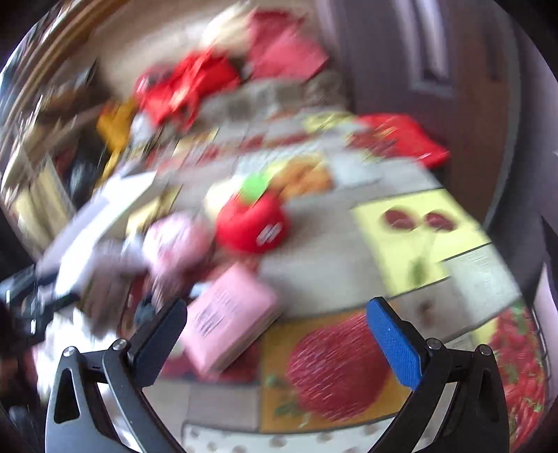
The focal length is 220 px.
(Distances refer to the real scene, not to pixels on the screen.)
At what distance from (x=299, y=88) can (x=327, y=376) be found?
761 millimetres

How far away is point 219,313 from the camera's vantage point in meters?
0.134

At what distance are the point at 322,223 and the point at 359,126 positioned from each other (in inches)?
12.82

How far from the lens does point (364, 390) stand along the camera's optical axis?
10.1 cm

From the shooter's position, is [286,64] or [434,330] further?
[286,64]

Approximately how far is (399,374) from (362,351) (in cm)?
5.8

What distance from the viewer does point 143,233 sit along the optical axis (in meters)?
0.221

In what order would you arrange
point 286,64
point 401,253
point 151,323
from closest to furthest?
point 151,323
point 401,253
point 286,64

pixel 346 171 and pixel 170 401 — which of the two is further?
pixel 346 171

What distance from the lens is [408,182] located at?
229mm

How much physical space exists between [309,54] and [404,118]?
0.385m

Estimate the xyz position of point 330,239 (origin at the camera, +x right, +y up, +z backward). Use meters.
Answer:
(0.050, -0.003, -0.197)

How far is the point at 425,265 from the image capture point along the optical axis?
14.7 centimetres

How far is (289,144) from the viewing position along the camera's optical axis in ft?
1.284

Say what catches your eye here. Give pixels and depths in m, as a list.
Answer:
- bench (334, 222): 0.212 m

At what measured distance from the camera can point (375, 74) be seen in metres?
0.536

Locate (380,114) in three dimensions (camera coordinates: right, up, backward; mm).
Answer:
(377, 443, -628)

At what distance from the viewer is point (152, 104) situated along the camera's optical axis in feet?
2.072
